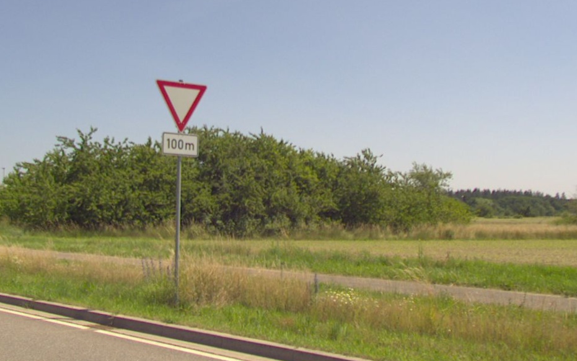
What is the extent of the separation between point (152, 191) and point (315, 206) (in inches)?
499

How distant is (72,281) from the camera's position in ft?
39.6

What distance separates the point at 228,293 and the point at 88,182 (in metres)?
34.6

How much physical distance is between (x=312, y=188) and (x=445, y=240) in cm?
1104

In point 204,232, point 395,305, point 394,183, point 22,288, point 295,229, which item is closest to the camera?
point 395,305

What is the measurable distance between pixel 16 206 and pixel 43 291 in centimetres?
2982

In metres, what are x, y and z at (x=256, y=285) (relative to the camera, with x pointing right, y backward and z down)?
(-0.51, -9.47, 1.57)

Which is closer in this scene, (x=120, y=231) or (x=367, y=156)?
(x=120, y=231)

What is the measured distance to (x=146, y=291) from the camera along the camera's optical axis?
396 inches

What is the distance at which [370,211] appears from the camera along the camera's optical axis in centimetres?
4948

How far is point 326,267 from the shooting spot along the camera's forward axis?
1628 centimetres

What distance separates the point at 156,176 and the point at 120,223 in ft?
15.8

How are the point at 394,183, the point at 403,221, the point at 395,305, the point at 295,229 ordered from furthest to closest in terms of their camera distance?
the point at 394,183, the point at 403,221, the point at 295,229, the point at 395,305

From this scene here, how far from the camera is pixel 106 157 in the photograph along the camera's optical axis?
138 feet

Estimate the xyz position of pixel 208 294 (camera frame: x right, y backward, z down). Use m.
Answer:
(-1.19, -9.01, 1.63)

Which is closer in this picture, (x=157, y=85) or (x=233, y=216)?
(x=157, y=85)

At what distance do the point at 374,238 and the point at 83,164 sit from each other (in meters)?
21.6

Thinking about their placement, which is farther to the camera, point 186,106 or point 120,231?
point 120,231

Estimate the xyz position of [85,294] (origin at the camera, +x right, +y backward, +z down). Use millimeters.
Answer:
(-3492, -10289, 1893)

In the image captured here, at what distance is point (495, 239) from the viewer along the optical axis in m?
51.8

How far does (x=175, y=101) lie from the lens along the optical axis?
9.00 m

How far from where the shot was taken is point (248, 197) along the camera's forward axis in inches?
1713

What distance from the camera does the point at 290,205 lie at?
4482 cm
